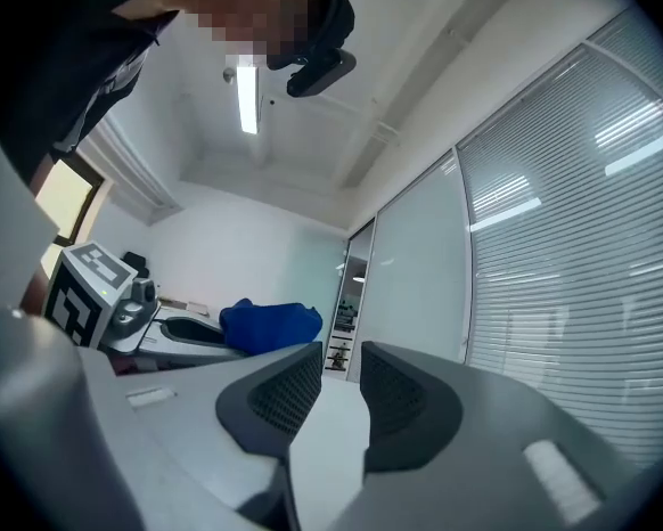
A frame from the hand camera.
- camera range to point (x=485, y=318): 0.540 metres.
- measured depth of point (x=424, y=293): 0.956 metres.
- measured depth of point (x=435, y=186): 1.059 metres.
